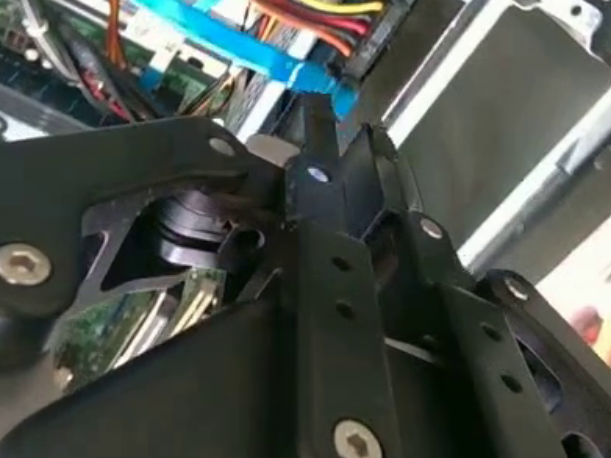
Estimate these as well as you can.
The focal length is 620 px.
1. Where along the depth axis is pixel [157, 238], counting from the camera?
It's about 0.107 meters away.
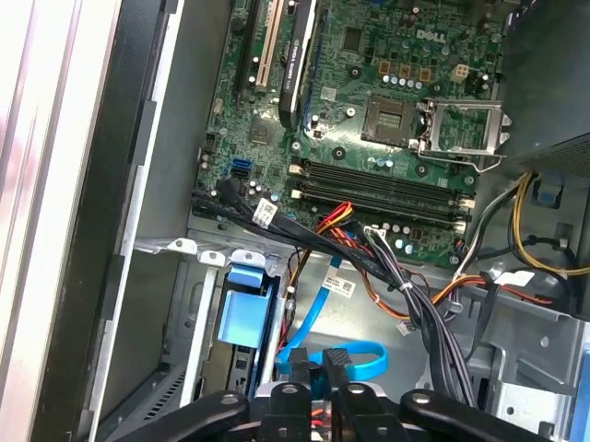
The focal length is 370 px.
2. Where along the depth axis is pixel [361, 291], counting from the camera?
It's about 0.342 meters away.
